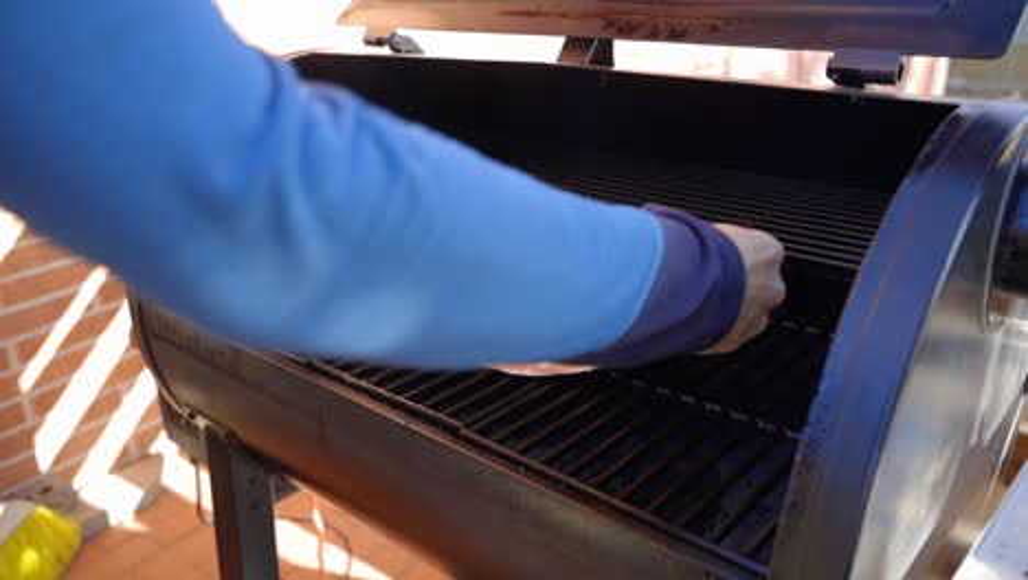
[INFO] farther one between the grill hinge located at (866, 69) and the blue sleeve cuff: The grill hinge
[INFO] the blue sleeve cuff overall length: 4 inches
